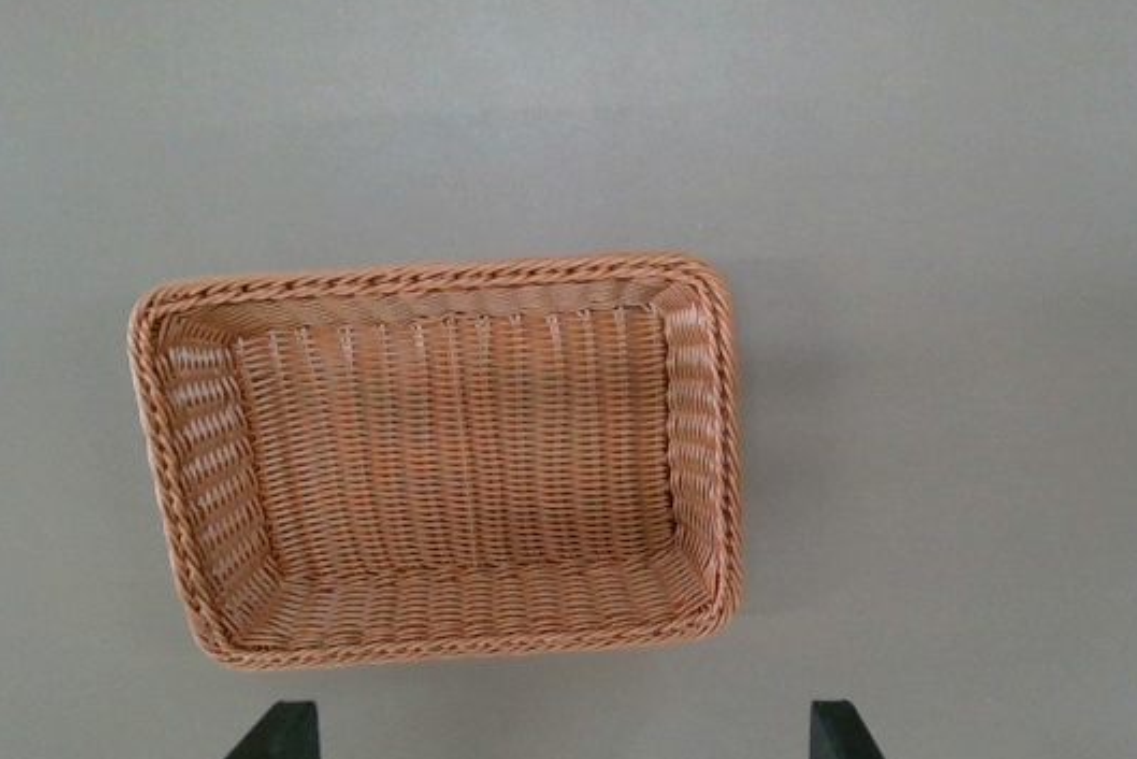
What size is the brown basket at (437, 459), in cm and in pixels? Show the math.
Physical size ≈ 34.5 cm
Edges: (154, 478), (736, 443)
Size in pixels = √((736 − 154)² + (478 − 443)²) = 583 px
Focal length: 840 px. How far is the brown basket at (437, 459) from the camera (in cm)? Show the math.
Depth = focal length × physical size ÷ size in pixels = 840 × 34.5 ÷ 583 = 49.7 cm
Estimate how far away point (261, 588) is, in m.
0.550
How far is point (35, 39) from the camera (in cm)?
48.3
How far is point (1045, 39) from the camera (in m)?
0.506
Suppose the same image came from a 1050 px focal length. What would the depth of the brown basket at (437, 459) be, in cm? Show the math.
Depth = focal length × physical size ÷ size in pixels = 1050 × 34.5 ÷ 583 = 62.1 cm
